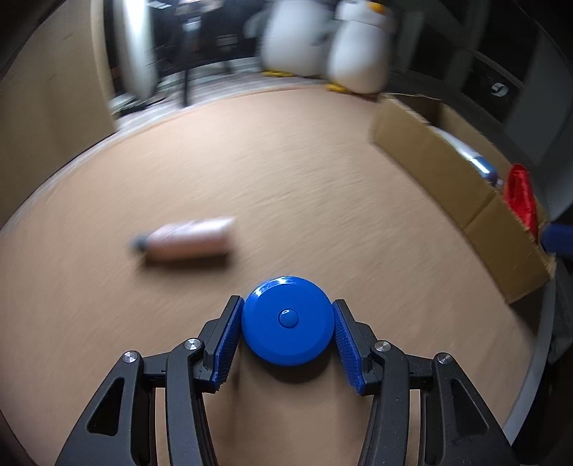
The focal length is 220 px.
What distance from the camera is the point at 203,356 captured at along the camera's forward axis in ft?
0.236

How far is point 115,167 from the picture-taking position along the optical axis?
0.591ft

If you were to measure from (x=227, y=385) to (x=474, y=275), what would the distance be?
0.215m

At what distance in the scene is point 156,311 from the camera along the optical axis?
0.379 feet

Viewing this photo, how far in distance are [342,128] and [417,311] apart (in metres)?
0.217

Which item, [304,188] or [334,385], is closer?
[334,385]

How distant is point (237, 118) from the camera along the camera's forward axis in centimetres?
23.1

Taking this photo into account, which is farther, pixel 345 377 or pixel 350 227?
pixel 350 227

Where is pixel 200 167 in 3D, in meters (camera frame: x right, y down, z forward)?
(-0.079, -0.069, 0.181)

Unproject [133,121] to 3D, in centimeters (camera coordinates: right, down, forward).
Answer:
(-23.8, -19.0, 23.9)

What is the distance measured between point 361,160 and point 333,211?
83 mm

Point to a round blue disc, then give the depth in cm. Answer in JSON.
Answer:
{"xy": [287, 321], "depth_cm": 10.2}

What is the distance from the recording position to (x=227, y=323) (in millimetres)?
93

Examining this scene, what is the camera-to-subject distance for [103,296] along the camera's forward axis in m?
0.114

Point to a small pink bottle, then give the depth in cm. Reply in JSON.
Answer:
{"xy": [186, 238], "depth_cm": 12.5}

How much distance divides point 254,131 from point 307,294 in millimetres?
189

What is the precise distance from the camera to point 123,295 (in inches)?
4.60

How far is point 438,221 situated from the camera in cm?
17.4

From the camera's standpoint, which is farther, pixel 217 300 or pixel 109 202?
pixel 109 202
